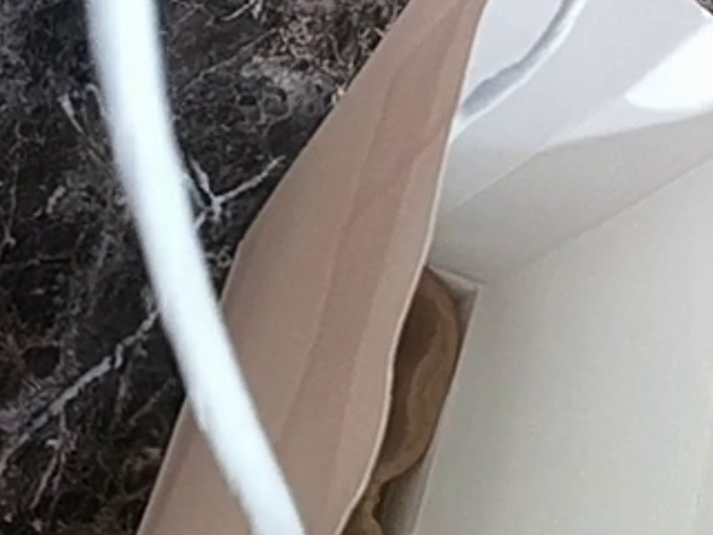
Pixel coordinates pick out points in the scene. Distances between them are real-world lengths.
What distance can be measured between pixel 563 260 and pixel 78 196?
23.0 cm

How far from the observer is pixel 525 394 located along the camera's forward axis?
0.288 m

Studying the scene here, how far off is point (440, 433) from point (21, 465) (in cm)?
19.0

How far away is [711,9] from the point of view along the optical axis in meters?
0.568

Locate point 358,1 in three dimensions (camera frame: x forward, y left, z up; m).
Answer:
(0.445, -0.004, 0.161)

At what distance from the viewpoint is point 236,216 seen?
383 millimetres

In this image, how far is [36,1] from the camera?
1.230 ft

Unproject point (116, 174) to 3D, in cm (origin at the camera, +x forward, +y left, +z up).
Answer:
(36.7, 12.0, 4.6)

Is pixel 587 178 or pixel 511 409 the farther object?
pixel 511 409

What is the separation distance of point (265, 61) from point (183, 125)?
6.3cm

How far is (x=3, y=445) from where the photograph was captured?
12.48 inches

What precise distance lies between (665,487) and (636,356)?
0.161 feet

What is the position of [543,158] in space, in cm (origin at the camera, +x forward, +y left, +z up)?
(24.6, -6.2, 3.5)

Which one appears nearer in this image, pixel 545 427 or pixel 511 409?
pixel 545 427

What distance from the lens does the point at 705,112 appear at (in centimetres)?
20.0

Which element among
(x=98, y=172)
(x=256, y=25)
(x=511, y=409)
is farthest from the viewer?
(x=256, y=25)

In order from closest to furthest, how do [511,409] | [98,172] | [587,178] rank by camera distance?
[587,178]
[511,409]
[98,172]

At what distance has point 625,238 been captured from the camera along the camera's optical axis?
25.3cm

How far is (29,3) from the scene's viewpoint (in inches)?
14.71

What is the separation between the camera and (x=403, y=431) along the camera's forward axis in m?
0.333

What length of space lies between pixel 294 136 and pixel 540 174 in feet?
0.607

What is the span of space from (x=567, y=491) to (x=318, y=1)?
0.317 meters
